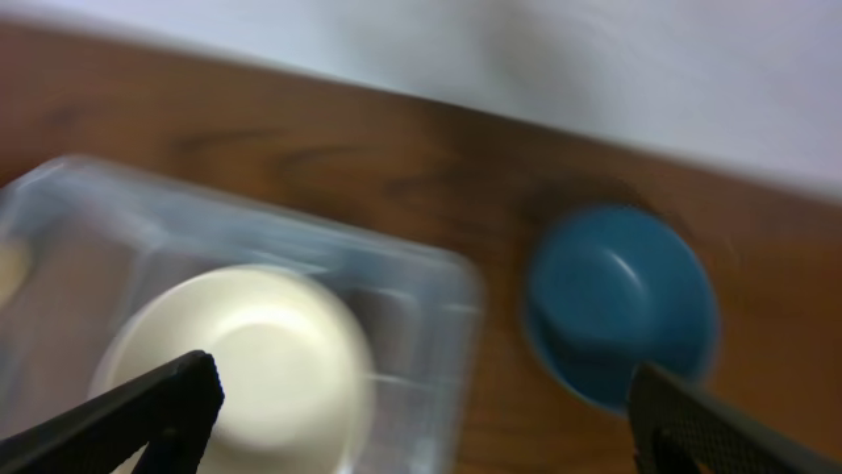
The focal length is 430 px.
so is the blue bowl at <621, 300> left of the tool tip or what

nope

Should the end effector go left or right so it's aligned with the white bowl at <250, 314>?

left

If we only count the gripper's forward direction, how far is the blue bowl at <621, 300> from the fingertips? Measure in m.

0.283 m

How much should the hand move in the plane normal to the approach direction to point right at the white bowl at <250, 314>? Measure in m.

left 0.130 m, down 0.121 m

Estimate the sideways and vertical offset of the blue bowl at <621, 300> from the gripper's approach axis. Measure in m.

right 0.199 m, down 0.161 m

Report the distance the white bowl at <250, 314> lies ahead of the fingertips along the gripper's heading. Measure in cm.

20.1 cm

